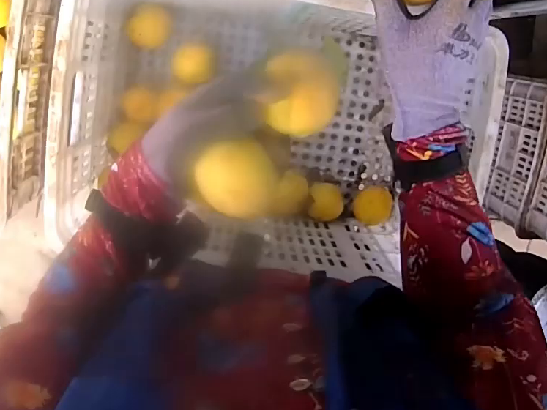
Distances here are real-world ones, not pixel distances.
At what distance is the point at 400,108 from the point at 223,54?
1.462 ft

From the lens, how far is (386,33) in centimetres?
33.2

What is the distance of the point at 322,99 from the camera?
33.3cm

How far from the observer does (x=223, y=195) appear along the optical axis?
348 mm

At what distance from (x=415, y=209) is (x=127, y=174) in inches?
9.49

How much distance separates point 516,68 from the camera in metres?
1.088

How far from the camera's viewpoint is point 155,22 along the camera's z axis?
2.176ft

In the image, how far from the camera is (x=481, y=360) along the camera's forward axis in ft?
0.994

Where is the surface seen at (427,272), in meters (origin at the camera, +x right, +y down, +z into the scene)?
(0.129, 0.061, 0.363)

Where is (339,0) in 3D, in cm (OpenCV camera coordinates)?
(7.4, -21.7, 44.6)

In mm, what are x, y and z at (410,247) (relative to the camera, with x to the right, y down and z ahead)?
(119, 40, 381)

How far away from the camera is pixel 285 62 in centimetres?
33.1

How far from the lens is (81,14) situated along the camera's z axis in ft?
1.517

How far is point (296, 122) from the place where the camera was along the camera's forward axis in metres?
0.339
